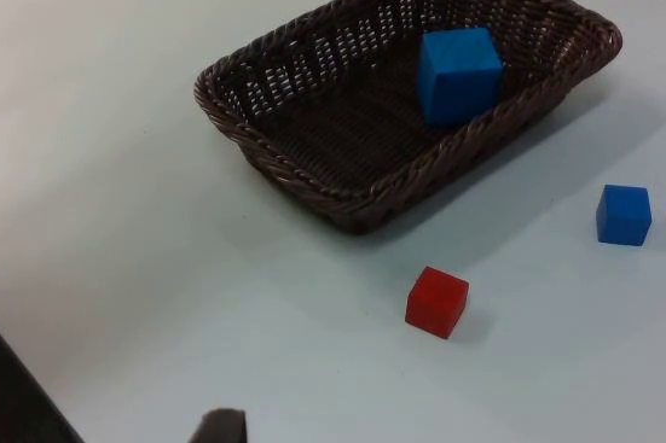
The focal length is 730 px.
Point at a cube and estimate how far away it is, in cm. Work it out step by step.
Location: (458, 73)
Edges: (416, 77), (502, 77)
Size in pixels = 502 - 416 = 86 px
Actual size: about 6.8 cm
Depth = focal length * actual size / size in pixels = 730 * 6.8 / 86 = 57.7 cm
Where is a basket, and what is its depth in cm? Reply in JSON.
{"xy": [291, 130], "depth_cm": 59.9}
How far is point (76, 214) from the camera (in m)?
0.563
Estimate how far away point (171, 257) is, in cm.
52.8
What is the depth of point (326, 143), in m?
0.587
